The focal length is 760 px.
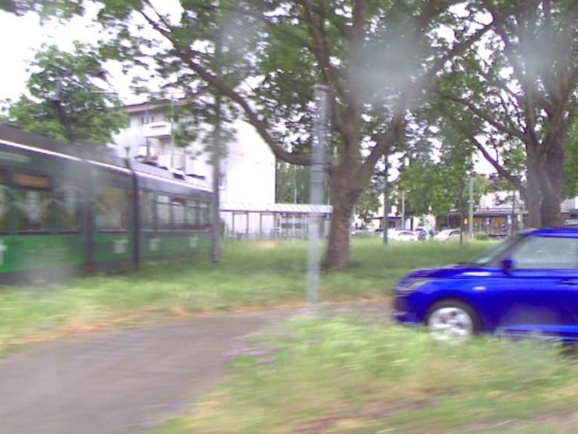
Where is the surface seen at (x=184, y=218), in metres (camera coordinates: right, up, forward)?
(-3.66, -0.06, 26.58)

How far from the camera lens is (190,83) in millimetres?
20098

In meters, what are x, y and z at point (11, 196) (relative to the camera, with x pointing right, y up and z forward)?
(-5.27, 0.37, 14.41)

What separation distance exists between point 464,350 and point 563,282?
184 centimetres

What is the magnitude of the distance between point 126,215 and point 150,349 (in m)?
13.3

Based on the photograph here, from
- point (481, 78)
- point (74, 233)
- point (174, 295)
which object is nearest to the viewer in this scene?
point (174, 295)

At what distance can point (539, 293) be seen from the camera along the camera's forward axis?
28.1 feet

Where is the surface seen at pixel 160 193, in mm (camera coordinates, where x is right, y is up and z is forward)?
(-4056, 712, 23832)

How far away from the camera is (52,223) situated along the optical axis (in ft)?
52.7

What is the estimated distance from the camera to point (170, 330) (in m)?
9.29

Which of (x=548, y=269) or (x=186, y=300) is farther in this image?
(x=186, y=300)

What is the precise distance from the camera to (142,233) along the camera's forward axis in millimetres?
21956

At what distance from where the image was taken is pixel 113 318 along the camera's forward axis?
10.3 m

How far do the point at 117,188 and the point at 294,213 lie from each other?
144 feet

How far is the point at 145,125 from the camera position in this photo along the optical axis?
64538 mm

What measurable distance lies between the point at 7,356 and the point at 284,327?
2744mm

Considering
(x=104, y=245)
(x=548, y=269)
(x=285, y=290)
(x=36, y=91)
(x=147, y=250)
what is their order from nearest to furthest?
(x=548, y=269) → (x=285, y=290) → (x=104, y=245) → (x=147, y=250) → (x=36, y=91)

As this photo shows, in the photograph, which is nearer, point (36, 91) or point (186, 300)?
point (186, 300)

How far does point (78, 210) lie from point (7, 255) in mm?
3535

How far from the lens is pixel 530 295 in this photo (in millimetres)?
8614

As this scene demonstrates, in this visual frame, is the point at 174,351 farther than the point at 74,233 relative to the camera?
No

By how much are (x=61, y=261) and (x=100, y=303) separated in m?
6.09

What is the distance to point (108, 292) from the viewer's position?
39.6ft
